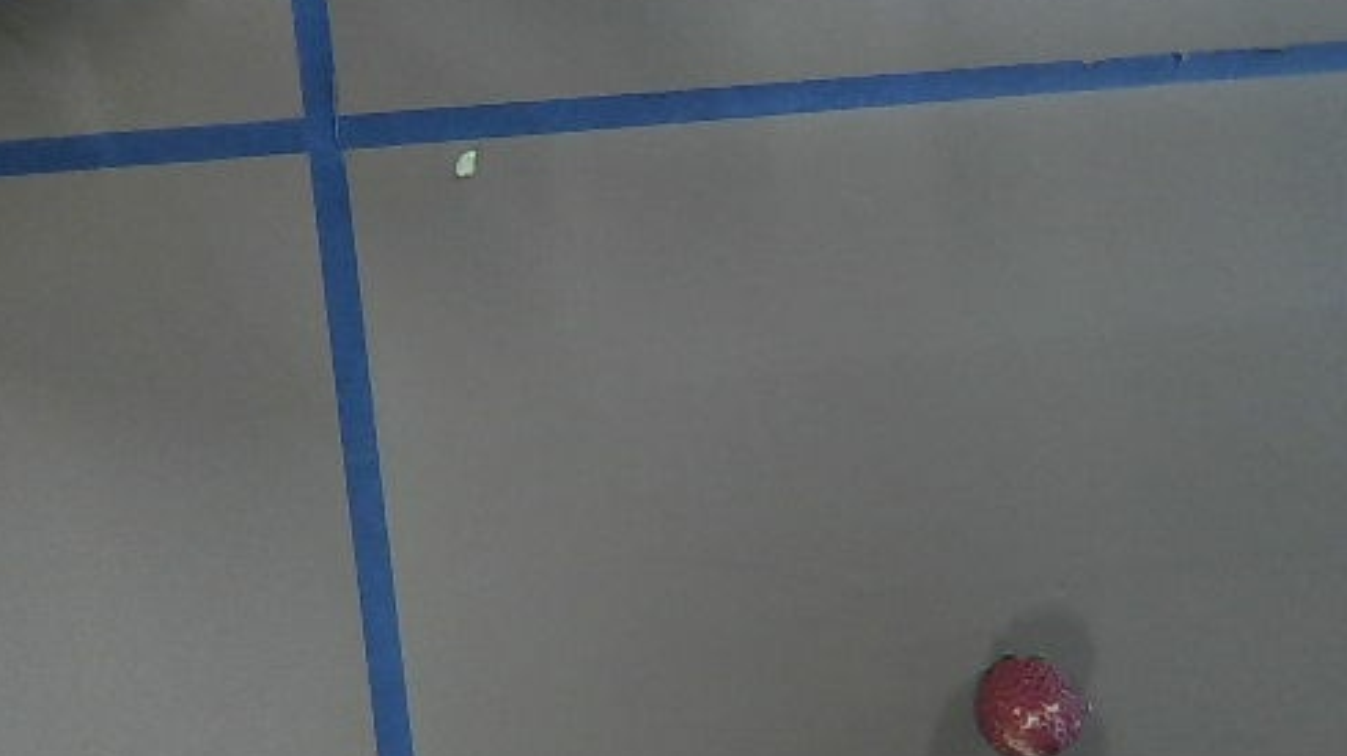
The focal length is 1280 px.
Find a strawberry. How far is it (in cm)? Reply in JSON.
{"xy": [1032, 713], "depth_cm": 36.7}
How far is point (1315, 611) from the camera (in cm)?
41.3
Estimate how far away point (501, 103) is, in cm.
37.3
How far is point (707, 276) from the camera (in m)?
0.383
